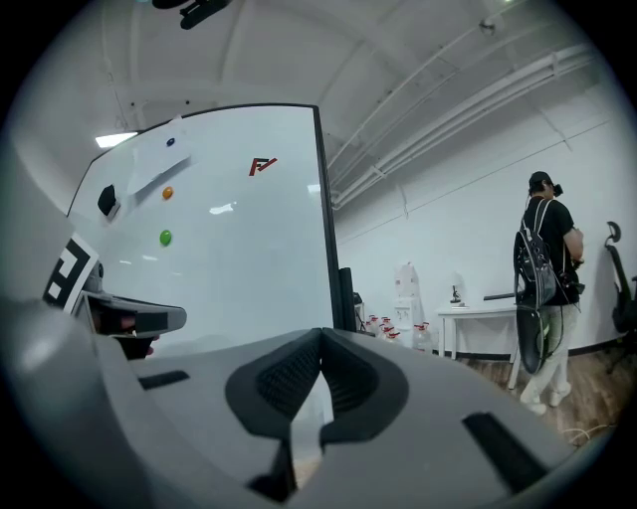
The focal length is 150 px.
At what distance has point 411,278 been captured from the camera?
2.060 metres

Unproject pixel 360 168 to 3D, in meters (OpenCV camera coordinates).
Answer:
(0.798, -1.709, 2.737)

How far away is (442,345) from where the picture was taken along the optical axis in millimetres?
1228

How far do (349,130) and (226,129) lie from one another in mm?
2959

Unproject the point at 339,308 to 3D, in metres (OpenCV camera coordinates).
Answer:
(0.034, 0.101, 0.264)

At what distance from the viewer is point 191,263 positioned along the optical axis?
9.09 inches

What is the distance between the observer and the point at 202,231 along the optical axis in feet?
0.818

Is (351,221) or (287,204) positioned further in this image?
(351,221)

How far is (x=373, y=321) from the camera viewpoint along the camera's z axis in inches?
95.48

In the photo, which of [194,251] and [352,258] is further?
[352,258]

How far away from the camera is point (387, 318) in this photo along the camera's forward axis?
239.1 centimetres

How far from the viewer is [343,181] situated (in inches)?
120.57

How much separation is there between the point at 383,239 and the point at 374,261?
1.562ft

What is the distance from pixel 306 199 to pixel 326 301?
0.213 m

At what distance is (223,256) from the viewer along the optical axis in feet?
0.813

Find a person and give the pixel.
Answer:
(561,225)

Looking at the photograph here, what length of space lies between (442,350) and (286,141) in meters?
2.165

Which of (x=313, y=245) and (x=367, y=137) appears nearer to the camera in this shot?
(x=313, y=245)
